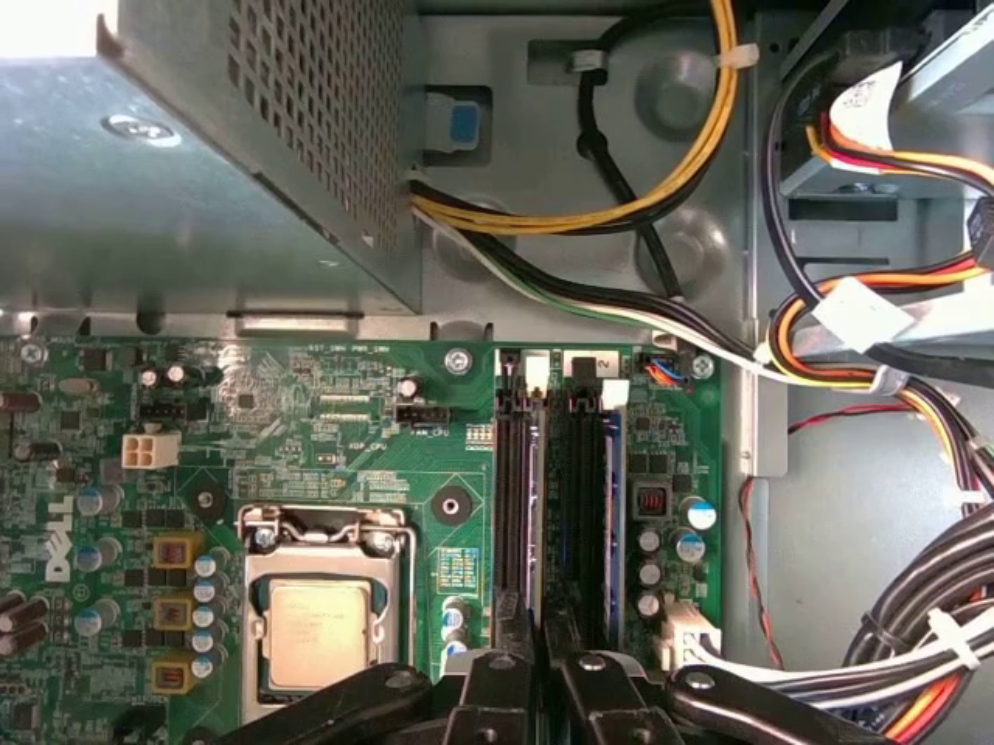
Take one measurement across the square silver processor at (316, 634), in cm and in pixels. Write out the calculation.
Real size ~ 3.0 cm
Edges: (268, 634), (368, 636)
Size in pixels = sqrt((368 - 268)**2 + (636 - 634)**2) = 100 px
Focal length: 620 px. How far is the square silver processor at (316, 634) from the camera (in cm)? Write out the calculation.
Depth = focal length * real size / size in pixels = 620 * 3.0 / 100 = 18.6 cm
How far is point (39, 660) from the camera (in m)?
0.187
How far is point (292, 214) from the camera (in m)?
0.087
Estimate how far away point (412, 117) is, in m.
0.176
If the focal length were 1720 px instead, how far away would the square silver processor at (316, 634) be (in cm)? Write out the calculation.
Depth = focal length * real size / size in pixels = 1720 * 3.0 / 100 = 51.6 cm
